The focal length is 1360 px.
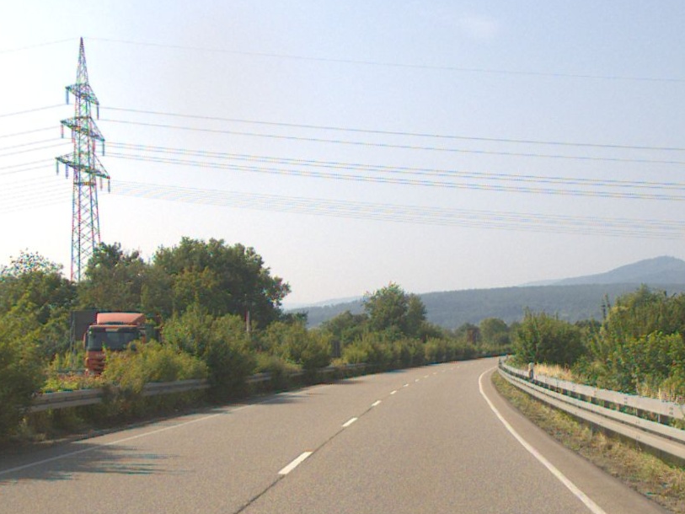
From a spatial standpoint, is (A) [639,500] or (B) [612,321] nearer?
(A) [639,500]

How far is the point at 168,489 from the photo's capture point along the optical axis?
53.0 feet

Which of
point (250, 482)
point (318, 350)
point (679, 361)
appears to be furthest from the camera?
point (318, 350)

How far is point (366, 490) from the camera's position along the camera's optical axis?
15.9 metres

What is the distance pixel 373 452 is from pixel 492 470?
405 cm

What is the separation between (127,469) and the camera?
1905 centimetres

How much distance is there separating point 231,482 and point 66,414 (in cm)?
1166

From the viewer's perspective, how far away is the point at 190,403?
40629 millimetres

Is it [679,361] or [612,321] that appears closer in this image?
[679,361]

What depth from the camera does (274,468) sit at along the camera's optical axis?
19316mm

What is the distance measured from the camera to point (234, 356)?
44.4 metres

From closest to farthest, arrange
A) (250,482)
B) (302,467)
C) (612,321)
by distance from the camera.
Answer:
(250,482), (302,467), (612,321)

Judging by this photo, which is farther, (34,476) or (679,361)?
(679,361)

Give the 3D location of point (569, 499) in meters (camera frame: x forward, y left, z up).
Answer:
(14.84, -2.51, -2.56)

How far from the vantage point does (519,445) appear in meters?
24.3

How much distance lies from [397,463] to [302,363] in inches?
1932

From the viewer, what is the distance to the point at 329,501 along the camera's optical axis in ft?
48.0

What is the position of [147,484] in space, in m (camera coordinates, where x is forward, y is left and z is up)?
(16.80, 2.39, -2.67)

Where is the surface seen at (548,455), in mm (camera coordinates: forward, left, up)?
(21670, -3315, -3049)

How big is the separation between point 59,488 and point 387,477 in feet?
13.6

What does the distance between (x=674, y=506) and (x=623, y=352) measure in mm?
29225

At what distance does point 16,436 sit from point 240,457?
4.63 meters

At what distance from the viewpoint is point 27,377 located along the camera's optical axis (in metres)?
22.1
